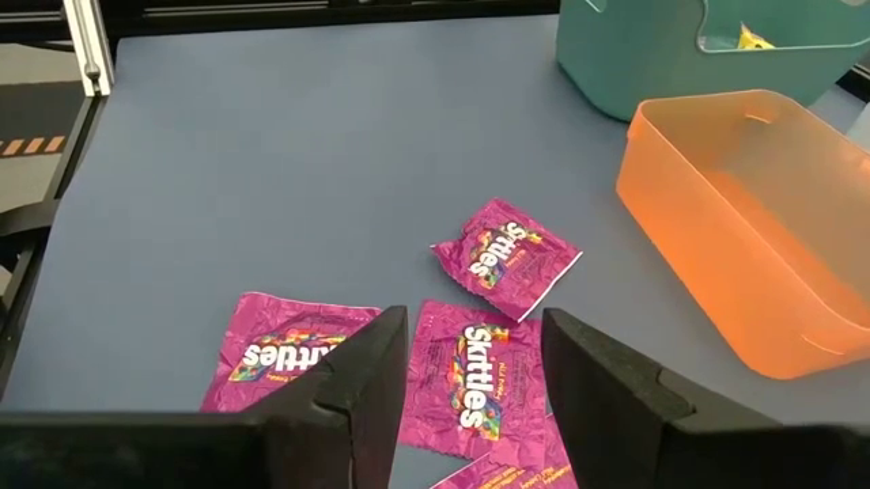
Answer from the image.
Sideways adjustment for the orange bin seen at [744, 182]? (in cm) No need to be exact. Right 23 centimetres.
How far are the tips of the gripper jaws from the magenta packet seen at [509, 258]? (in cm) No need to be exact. 17 centimetres.
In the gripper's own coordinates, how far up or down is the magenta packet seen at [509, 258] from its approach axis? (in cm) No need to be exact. Down 5 centimetres.
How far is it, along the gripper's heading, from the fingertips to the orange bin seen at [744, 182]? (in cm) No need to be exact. 24 centimetres.
